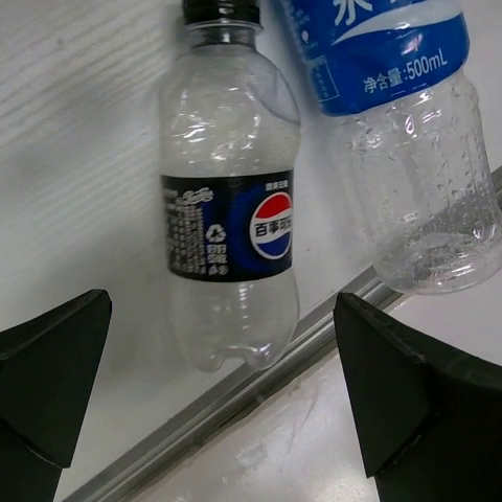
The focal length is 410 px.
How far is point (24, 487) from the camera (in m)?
0.092
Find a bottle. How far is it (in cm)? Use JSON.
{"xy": [229, 135], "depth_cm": 14.6}
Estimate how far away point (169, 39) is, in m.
0.175
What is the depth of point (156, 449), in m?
0.244
